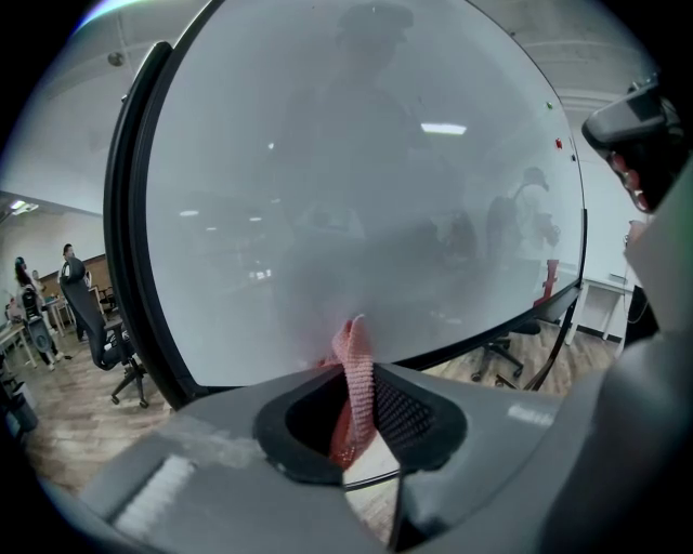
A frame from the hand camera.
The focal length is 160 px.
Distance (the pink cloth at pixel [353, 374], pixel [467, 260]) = 6.3 in.
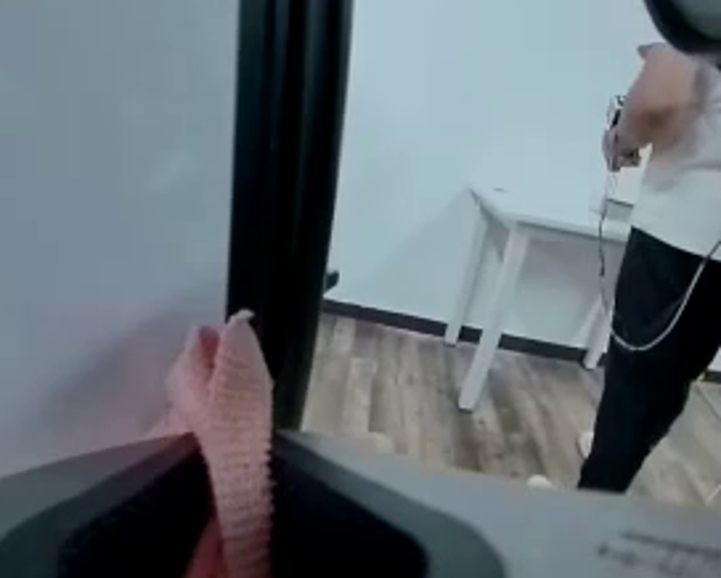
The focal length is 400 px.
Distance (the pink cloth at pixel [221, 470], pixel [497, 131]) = 66.9 in.
